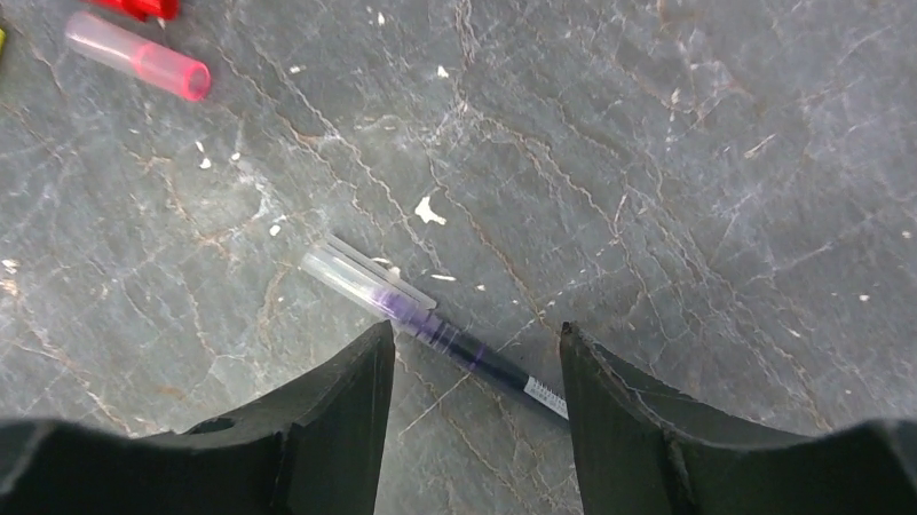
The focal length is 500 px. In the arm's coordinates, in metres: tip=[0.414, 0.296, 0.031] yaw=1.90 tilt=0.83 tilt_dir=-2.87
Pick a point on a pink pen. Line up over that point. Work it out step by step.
Pink pen: pixel (99, 40)
Going straight down, the gripper lands at: (475, 321)
Offset right in the image ≈ -0.116 m
Offset up in the image ≈ 0.089 m
Image right, in the arm's axes = (cos(yaw), sin(yaw)) = (cos(1.90), sin(1.90)) = (-0.323, 0.946)
Image up, in the arm's axes = (-sin(yaw), cos(yaw)) = (-0.946, -0.323)
Move = offset right × image right + offset up × image up = -0.116 × (-0.323, 0.946) + 0.089 × (-0.946, -0.323) = (-0.047, -0.138) m
New position = tip + move = (0.414, 0.296) + (-0.047, -0.138) = (0.367, 0.158) m
Length of the move = √((-0.047)² + (-0.138)²) = 0.146 m
Lined up to begin with (within 0.02 m)? 0.146 ≥ 0.02, so no
